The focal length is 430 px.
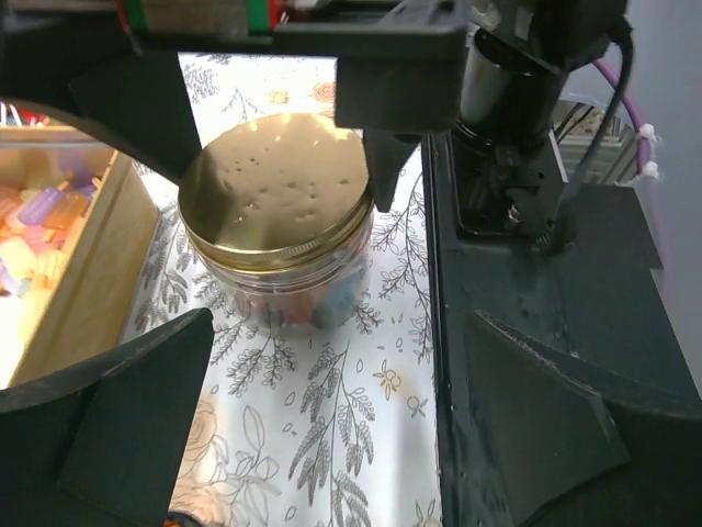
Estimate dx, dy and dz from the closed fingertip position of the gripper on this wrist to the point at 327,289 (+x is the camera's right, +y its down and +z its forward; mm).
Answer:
(-5, -9, 36)

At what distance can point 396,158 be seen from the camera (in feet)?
0.446

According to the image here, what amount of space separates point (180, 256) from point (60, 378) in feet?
0.564

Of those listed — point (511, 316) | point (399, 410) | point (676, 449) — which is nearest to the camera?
point (676, 449)

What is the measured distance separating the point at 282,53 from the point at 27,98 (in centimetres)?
8.7

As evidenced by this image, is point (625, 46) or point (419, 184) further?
point (419, 184)

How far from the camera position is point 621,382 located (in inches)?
3.35

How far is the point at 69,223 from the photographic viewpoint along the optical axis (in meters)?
0.242

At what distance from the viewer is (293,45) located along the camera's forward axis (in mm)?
73

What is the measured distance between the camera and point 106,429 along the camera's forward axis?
0.273 feet

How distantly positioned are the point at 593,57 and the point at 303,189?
0.607ft

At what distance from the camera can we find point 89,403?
78 mm

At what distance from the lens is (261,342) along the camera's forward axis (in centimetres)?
21.9

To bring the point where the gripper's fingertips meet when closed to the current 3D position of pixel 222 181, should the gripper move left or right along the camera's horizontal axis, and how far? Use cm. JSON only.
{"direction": "left", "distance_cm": 4.8}

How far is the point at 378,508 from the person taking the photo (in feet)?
0.578

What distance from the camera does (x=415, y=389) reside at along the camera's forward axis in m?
0.204

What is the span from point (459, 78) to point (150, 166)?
14.0cm

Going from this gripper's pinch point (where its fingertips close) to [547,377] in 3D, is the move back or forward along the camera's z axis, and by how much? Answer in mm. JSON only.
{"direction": "back", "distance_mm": 59}

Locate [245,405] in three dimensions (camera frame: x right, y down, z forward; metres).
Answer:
(-0.046, 0.065, 0.201)

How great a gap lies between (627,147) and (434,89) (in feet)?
0.947

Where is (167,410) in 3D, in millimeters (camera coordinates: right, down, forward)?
(-46, 37, 112)

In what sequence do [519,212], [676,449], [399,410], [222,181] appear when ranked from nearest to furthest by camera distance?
[676,449] → [222,181] → [399,410] → [519,212]

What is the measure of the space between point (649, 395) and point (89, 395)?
0.102 metres

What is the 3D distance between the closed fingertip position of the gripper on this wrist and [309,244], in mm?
30

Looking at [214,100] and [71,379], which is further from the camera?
[214,100]

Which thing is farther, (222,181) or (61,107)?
(222,181)

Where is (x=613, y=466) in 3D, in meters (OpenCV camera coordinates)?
(0.044, 0.032, 0.069)
